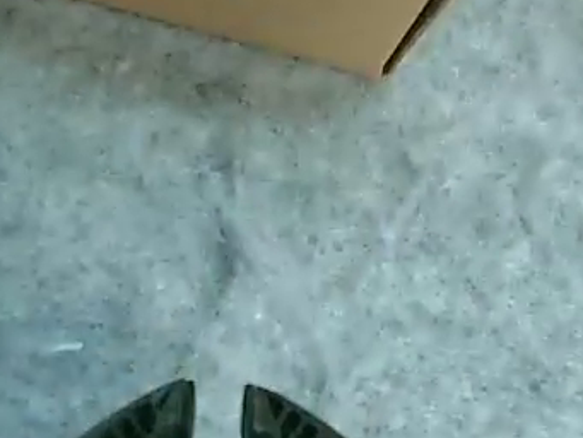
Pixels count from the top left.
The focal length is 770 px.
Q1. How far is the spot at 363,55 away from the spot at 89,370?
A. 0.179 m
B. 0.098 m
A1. B

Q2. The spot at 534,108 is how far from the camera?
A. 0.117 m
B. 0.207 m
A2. B

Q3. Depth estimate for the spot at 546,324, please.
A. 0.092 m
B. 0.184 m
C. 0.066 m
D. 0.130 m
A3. B

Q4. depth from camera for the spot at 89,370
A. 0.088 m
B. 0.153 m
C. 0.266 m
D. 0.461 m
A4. B

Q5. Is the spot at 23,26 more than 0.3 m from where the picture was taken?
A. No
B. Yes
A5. A

